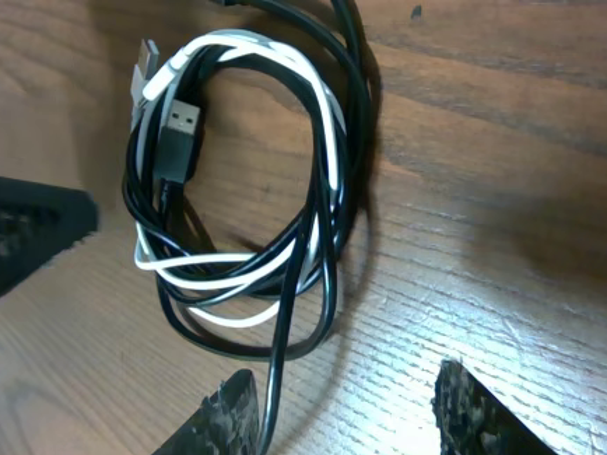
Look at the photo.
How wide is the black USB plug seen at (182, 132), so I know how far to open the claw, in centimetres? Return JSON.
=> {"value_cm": 1.7}
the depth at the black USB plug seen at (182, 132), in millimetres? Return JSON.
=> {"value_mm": 188}
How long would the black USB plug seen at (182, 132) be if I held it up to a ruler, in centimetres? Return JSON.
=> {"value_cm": 3.3}
